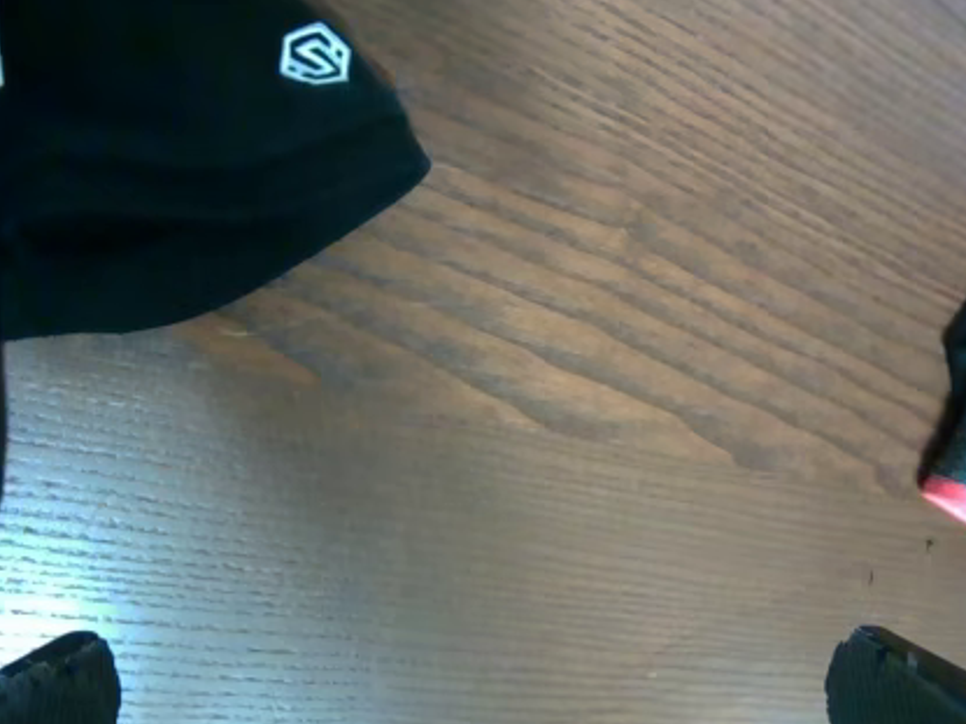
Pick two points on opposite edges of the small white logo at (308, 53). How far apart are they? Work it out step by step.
Physical span ~ 1.7 cm
Opposite edges: (282, 53), (350, 53)
Span in pixels = 350 - 282 = 68 px
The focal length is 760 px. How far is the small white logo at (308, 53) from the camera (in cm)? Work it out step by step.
Distance = focal length * physical span / span in pixels = 760 * 1.7 / 68 = 19.0 cm
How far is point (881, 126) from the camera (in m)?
0.294
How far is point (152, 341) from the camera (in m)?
0.195
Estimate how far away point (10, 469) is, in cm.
18.5
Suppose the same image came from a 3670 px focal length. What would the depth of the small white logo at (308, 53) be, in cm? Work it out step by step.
Distance = focal length * physical span / span in pixels = 3670 * 1.7 / 68 = 91.8 cm
